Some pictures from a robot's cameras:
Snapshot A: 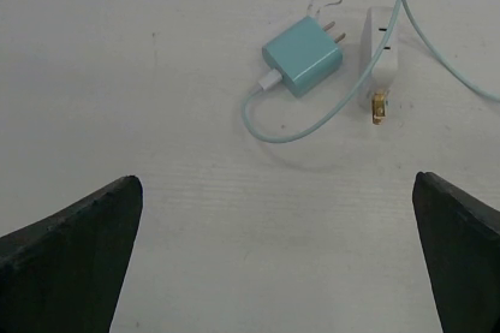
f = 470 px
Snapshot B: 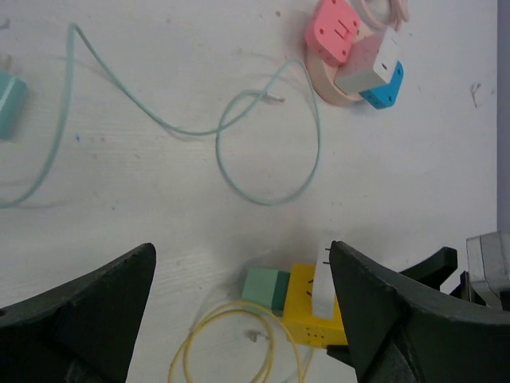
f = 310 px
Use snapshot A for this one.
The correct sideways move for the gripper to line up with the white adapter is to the right.
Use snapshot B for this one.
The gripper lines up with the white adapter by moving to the right.
